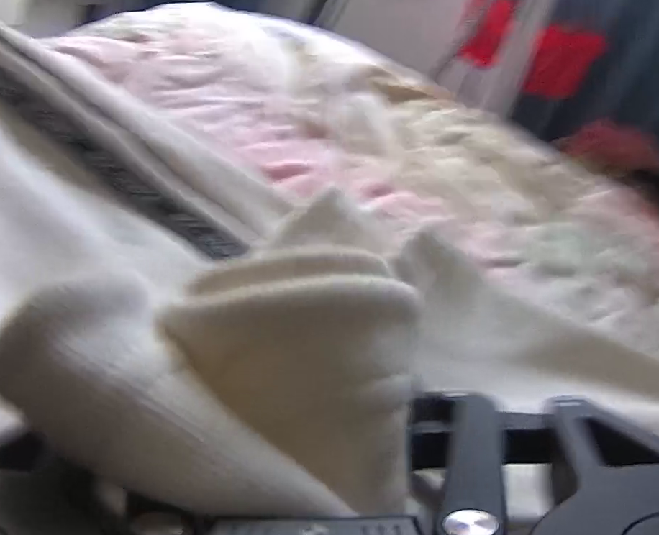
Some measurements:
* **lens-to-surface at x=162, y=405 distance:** 6.1 cm
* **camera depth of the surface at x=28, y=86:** 23.2 cm
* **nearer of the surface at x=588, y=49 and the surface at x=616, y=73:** the surface at x=588, y=49
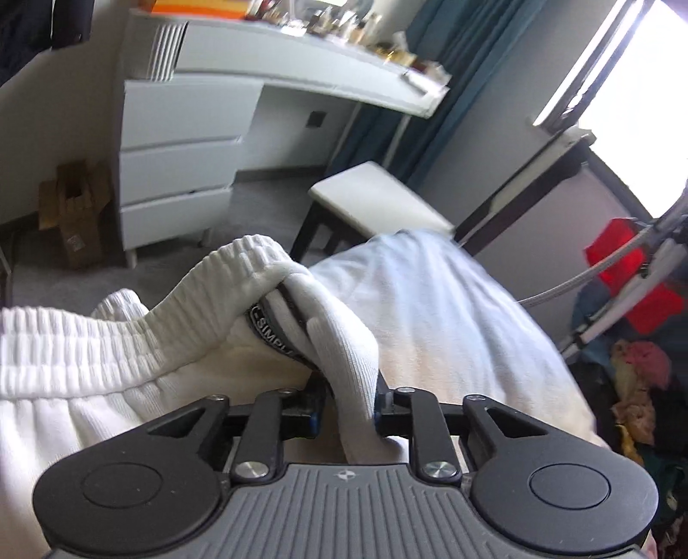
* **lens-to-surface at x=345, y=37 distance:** 88.6 cm
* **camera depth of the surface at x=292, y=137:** 137.3 cm
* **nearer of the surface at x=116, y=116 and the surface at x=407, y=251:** the surface at x=407, y=251
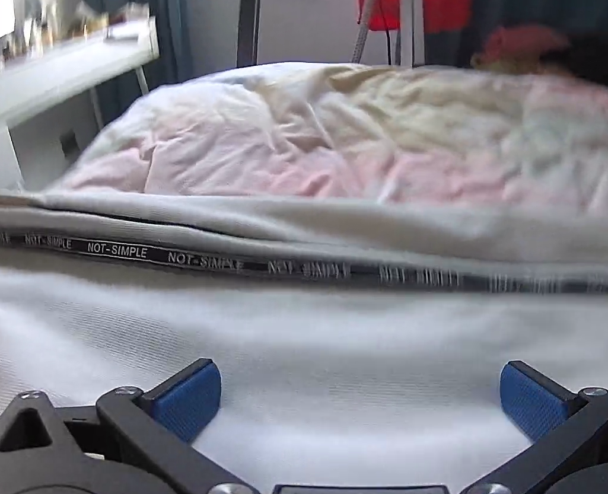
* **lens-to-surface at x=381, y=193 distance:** 31.1 cm
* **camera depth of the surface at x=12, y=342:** 15.6 cm
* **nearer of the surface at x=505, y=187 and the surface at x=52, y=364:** the surface at x=52, y=364
